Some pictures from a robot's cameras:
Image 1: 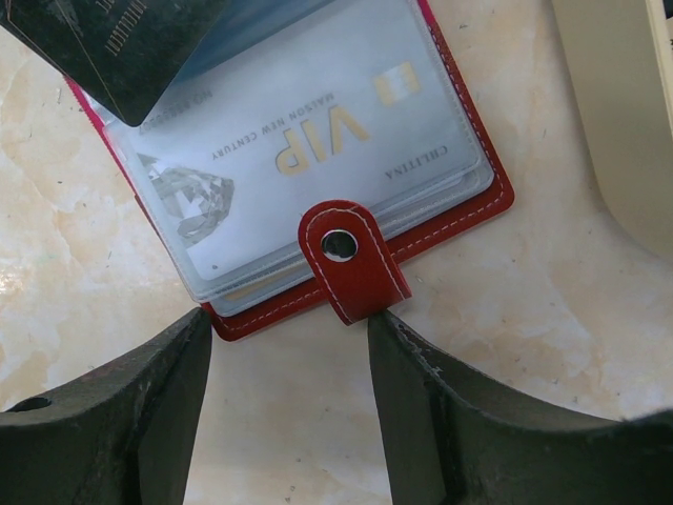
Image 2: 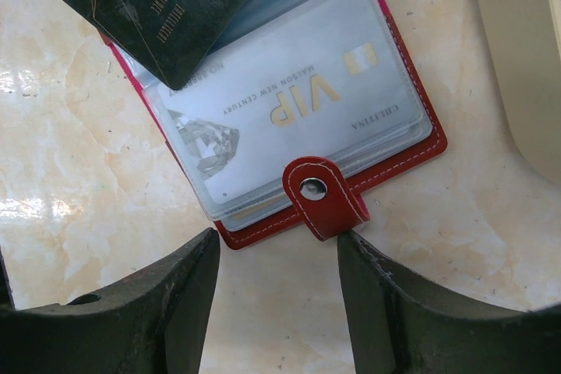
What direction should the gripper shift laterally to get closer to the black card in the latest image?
left
